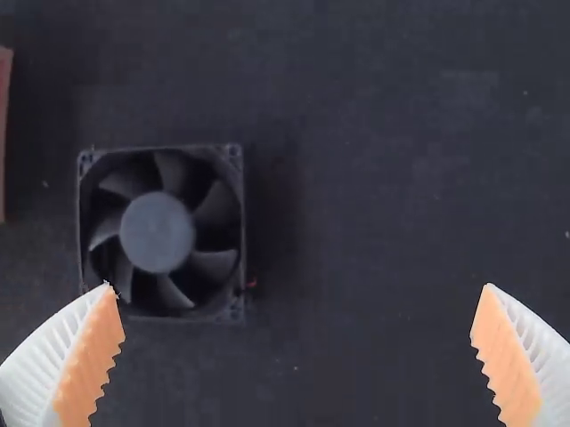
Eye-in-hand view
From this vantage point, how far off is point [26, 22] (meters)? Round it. 0.27 m
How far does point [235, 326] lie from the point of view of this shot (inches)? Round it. 11 in
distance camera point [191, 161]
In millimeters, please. 237 mm
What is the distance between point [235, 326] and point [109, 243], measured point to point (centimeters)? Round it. 9 cm
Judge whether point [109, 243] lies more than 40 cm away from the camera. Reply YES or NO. NO
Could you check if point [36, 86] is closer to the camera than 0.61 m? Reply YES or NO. YES
